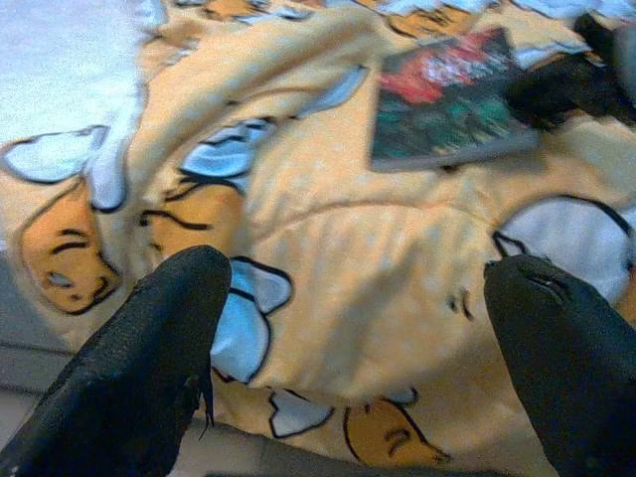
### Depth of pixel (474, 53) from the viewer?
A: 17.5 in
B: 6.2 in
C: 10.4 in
A

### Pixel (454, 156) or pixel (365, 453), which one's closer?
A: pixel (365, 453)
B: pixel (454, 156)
B

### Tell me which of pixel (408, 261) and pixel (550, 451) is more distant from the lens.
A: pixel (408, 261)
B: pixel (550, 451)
A

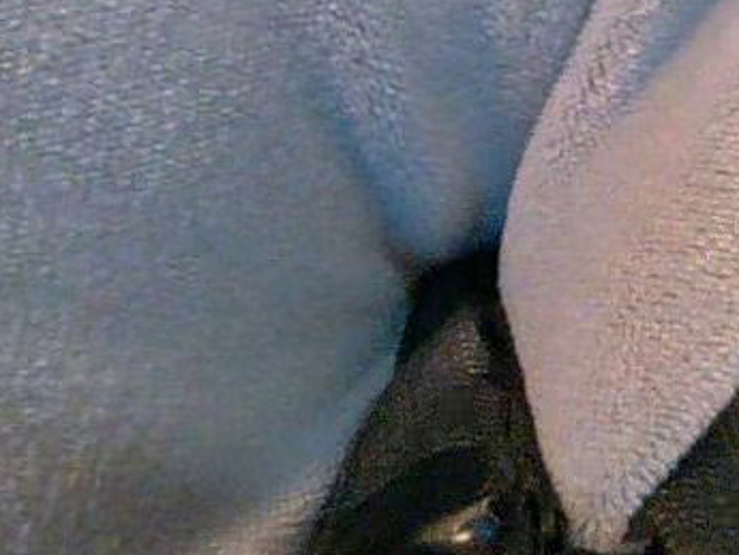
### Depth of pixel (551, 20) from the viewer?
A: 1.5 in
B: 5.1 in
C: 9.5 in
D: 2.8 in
D

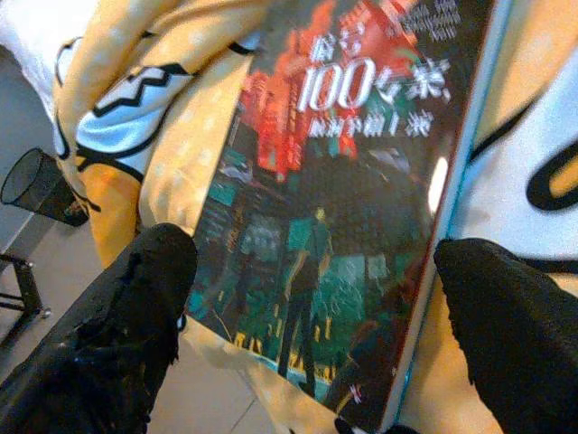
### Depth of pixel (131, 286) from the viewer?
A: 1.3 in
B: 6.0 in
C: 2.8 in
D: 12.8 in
C

